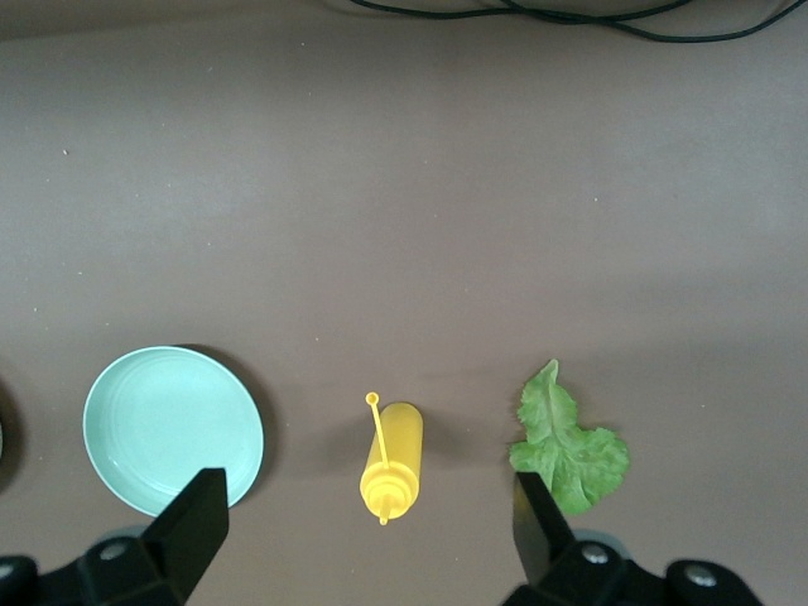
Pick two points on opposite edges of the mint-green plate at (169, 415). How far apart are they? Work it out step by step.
Real size ≈ 19.9 cm
Edge pixels: (84, 440), (259, 417)
Size in pixels = √((259 - 84)² + (440 - 417)²) = 177 px
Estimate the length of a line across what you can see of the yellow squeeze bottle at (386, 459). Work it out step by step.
Real size ≈ 4.5 cm
Edge pixels: (368, 458), (420, 461)
Size in pixels = √((420 - 368)² + (461 - 458)²) = 52 px
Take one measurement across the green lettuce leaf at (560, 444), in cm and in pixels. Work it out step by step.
Real size ≈ 13.9 cm
Edge pixels: (522, 398), (602, 495)
Size in pixels = √((602 - 522)² + (495 - 398)²) = 126 px
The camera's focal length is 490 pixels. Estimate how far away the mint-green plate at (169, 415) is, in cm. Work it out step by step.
Depth = focal length · real size / size in pixels = 490 · 19.9 / 177 = 55.1 cm
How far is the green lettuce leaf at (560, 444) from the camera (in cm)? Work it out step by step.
Depth = focal length · real size / size in pixels = 490 · 13.9 / 126 = 54.1 cm
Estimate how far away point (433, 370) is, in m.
0.518
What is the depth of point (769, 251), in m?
0.479
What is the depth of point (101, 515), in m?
0.570
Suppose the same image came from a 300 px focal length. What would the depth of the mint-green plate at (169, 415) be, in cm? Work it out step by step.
Depth = focal length · real size / size in pixels = 300 · 19.9 / 177 = 33.7 cm
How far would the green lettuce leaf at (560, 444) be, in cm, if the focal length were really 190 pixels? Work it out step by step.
Depth = focal length · real size / size in pixels = 190 · 13.9 / 126 = 21.0 cm
